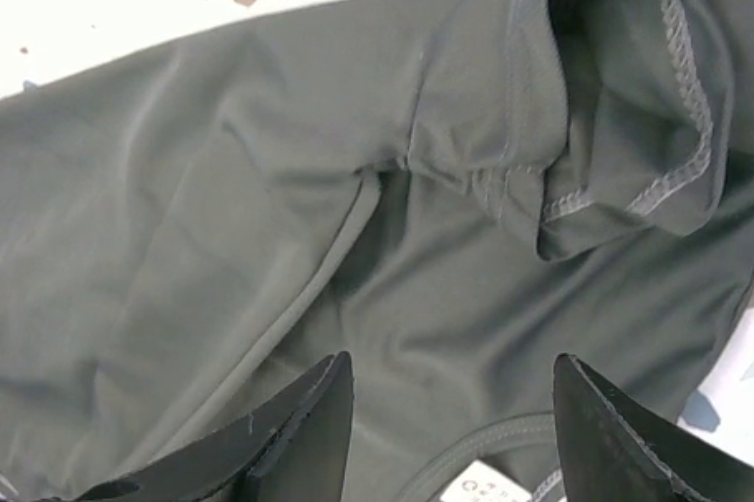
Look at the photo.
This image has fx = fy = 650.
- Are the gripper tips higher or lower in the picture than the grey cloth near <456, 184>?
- lower
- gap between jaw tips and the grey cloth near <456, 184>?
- 10.8 centimeters
